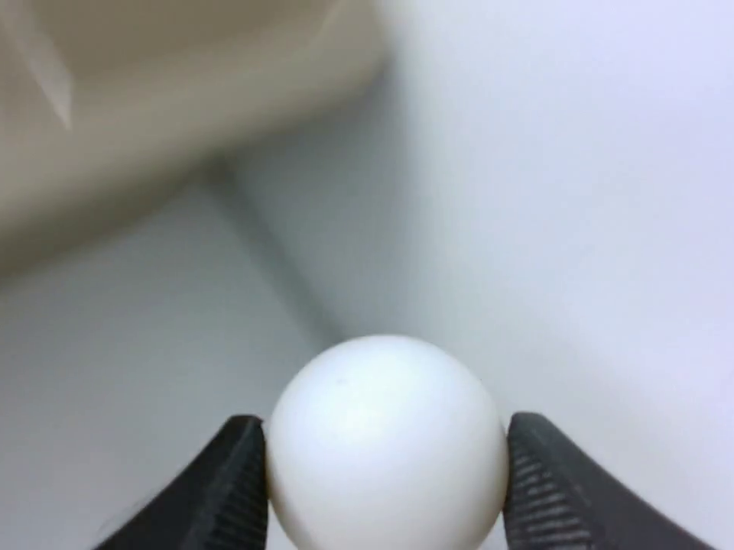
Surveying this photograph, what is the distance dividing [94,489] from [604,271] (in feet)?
0.45

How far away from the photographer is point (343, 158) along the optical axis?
19.5cm

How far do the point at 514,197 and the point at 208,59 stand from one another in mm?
88

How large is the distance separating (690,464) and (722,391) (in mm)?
23

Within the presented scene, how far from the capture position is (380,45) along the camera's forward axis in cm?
16.0

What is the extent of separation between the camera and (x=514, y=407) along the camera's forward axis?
19.1 cm

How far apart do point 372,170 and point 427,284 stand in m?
0.04

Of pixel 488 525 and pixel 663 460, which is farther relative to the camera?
pixel 663 460

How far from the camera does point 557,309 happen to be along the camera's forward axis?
0.17m

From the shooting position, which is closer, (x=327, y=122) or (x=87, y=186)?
(x=87, y=186)

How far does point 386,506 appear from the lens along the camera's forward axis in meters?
0.10

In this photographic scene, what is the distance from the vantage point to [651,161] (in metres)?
0.14

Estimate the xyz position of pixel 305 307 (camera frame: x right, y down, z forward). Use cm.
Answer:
(-2.1, 1.1, 23.2)

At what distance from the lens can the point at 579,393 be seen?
17.4cm

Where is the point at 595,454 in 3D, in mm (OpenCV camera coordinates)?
(59, 46, 178)

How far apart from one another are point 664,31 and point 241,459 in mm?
104

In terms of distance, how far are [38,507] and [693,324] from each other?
159mm

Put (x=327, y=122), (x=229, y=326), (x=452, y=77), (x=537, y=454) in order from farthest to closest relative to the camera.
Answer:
(x=229, y=326) > (x=327, y=122) > (x=452, y=77) > (x=537, y=454)

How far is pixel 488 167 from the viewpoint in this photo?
0.539 feet

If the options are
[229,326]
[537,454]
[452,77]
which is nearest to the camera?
[537,454]

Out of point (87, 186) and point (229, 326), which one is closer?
point (87, 186)

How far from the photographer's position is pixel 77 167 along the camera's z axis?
0.362ft

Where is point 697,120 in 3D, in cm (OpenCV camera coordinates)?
(6.1, -2.9, 13.0)
